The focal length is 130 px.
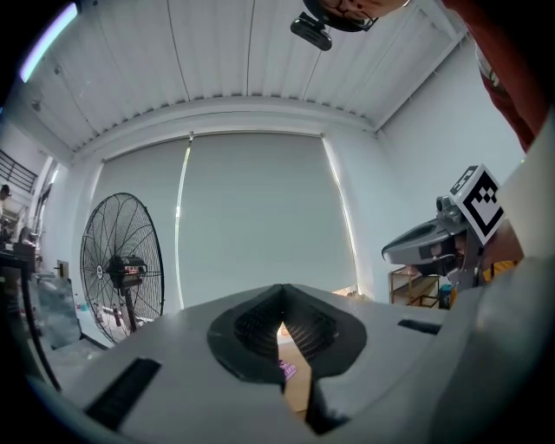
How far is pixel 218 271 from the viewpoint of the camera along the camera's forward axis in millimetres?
1021

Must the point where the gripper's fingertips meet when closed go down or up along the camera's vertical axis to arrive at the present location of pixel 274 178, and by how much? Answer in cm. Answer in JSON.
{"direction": "up", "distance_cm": 49.5}

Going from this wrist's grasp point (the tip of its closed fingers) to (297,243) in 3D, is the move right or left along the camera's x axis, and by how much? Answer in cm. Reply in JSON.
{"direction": "right", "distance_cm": 17.0}

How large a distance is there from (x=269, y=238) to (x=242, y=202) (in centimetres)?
43.0

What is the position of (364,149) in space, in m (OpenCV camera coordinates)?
(1.193, -0.983, 1.502)

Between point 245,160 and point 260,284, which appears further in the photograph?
point 245,160

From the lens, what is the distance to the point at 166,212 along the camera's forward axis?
105.6 centimetres

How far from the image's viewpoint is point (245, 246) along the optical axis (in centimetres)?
111.8

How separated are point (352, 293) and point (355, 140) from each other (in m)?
1.953

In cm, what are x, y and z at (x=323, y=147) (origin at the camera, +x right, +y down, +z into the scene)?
(60.0, -98.5, 160.1)

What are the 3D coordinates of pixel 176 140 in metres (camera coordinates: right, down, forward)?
(-1.311, -1.025, 1.262)

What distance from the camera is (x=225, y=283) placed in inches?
39.70

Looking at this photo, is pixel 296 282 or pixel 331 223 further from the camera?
pixel 331 223

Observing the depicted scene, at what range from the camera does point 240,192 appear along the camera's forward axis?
4.057ft

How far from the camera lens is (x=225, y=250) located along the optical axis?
1078 mm

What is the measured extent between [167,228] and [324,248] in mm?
1544

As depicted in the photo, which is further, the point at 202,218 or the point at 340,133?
the point at 340,133

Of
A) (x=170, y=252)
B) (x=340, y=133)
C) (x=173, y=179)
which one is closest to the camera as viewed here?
(x=170, y=252)

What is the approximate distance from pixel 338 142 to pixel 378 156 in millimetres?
727

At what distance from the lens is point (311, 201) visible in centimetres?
134.8

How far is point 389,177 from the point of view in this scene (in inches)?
57.82

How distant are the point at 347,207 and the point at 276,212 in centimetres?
82.3

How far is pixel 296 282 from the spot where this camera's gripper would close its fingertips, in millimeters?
1138

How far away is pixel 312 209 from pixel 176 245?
1.369 m

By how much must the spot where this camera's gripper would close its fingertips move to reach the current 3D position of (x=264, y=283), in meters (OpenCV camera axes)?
(-0.130, 0.497, 0.958)

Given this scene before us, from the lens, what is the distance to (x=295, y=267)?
3.765 feet

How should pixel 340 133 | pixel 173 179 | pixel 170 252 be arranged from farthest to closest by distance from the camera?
pixel 340 133, pixel 173 179, pixel 170 252
